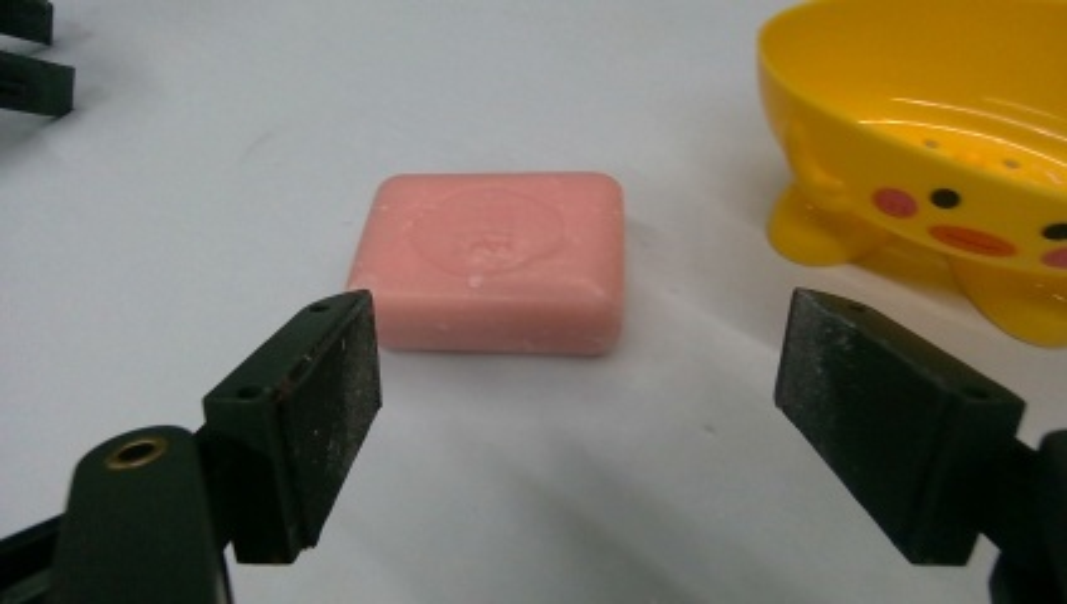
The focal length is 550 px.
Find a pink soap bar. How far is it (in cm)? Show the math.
Location: (494, 262)
Opposite edges: (356, 257), (623, 265)
Size in the image = sqrt((623 - 356)**2 + (265 - 257)**2) = 267 px
True size ~ 7.4 cm
Depth = focal length * true size / size in the image = 550 * 7.4 / 267 = 15.2 cm
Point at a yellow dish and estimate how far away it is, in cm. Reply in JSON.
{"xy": [929, 152], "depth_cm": 11.4}
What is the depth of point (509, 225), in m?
0.155
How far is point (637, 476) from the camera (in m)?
0.140
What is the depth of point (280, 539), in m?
0.065
